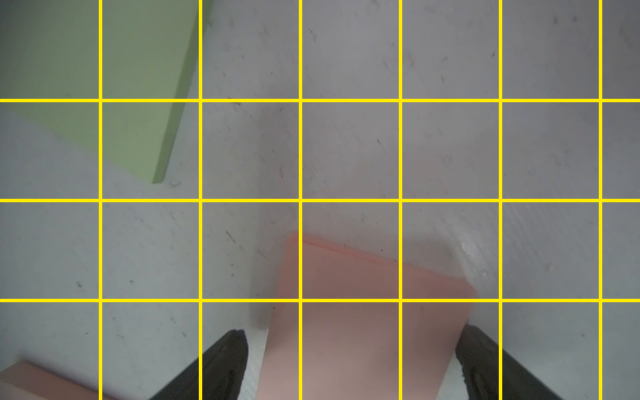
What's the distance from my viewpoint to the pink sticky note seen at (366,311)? Around 0.088 meters.
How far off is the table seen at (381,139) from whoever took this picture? Around 0.081 meters.
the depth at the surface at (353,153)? Around 0.083 meters.
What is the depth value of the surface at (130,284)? Around 0.102 meters.
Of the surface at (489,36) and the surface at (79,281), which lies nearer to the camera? The surface at (489,36).
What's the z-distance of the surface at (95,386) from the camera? Around 0.114 meters.
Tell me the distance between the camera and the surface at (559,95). Around 0.074 meters.
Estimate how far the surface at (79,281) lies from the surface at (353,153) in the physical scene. Around 0.138 meters.
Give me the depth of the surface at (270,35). Around 0.078 meters.
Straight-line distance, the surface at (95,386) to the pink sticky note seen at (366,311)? Around 0.147 meters.
